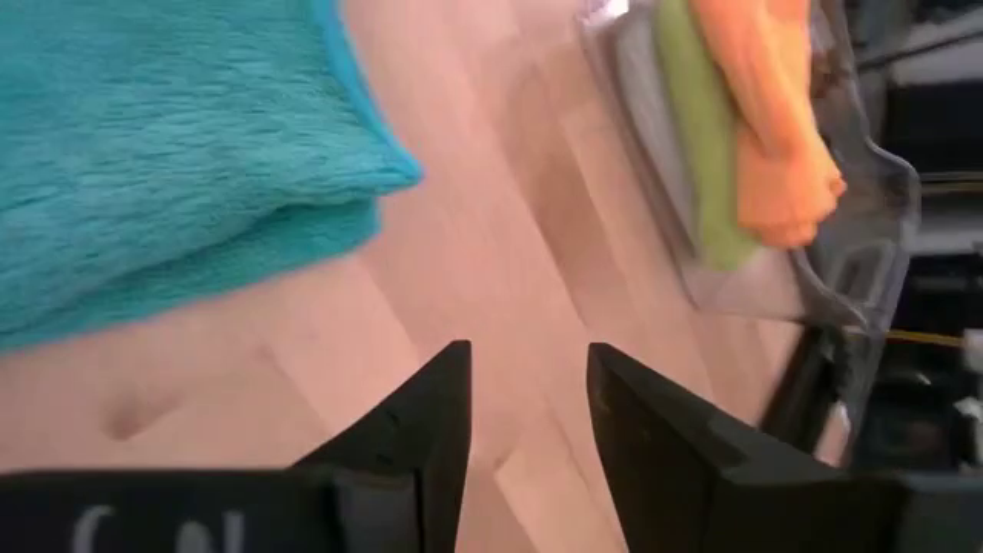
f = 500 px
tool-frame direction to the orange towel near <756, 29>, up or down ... up
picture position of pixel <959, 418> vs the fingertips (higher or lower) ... lower
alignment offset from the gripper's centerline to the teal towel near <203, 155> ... left 10 centimetres and up 4 centimetres
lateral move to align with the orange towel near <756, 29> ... right 13 centimetres
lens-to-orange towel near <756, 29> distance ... 26 centimetres
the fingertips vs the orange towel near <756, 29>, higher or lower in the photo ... lower
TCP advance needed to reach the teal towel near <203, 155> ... 6 centimetres
